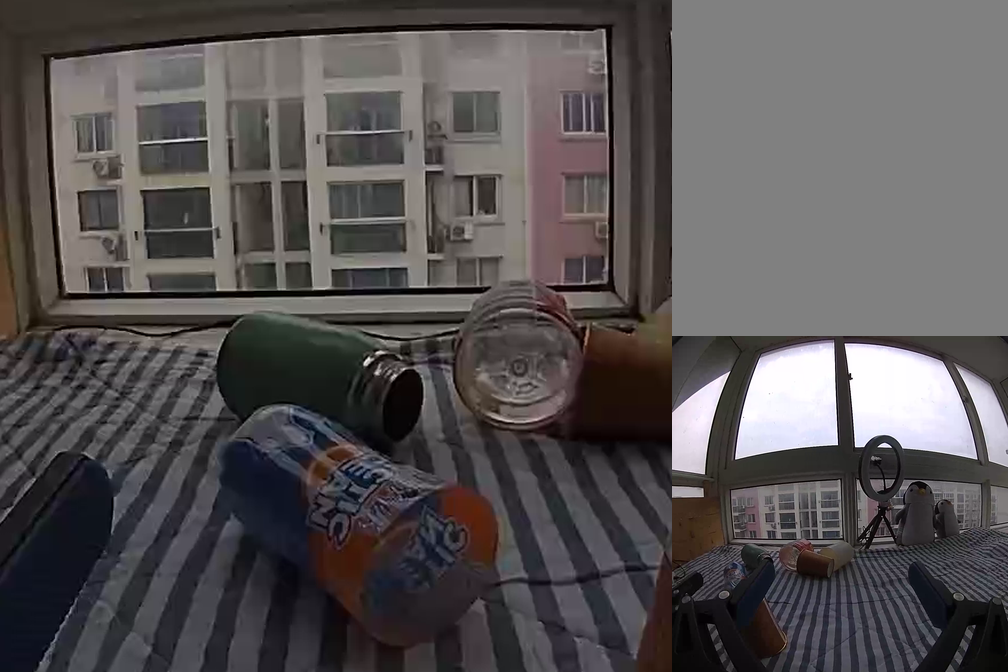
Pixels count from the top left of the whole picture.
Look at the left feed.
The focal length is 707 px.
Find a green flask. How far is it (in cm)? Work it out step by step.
Position in the image: (312, 369)
Endpoints: (218, 357), (423, 399)
Apparent span = √((423 − 218)² + (399 − 357)²) = 209 px
Physical span ≈ 13.5 cm
Depth = focal length × physical span / apparent span = 707 × 13.5 / 209 = 45.7 cm
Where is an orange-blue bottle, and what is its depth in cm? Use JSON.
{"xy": [371, 543], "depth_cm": 22.4}
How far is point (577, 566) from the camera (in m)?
0.286
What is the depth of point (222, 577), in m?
0.280
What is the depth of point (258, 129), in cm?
74.4
